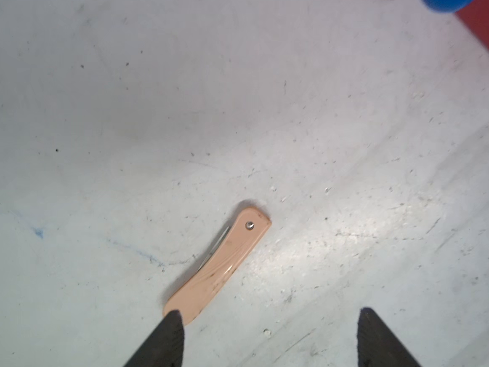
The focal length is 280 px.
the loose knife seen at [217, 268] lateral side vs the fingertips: left
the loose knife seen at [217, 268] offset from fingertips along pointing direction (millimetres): 82
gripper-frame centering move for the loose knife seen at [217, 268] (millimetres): 27 to the left and 64 down
